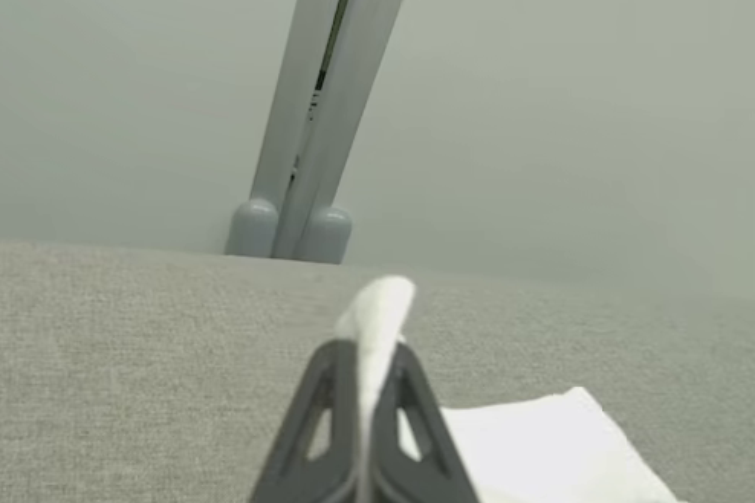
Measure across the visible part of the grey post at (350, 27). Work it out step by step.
Real span ≈ 7.6 cm
Endpoints: (293, 12), (388, 38)
Span in the image = √((388 − 293)² + (38 − 12)²) = 98 px
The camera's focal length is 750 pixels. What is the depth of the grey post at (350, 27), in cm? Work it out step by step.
Depth = focal length × real span / span in the image = 750 × 7.6 / 98 = 58.2 cm
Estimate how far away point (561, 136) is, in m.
0.681
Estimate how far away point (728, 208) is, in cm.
79.8
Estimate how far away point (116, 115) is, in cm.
56.9
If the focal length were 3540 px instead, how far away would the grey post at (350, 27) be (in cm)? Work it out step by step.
Depth = focal length × real span / span in the image = 3540 × 7.6 / 98 = 274.5 cm
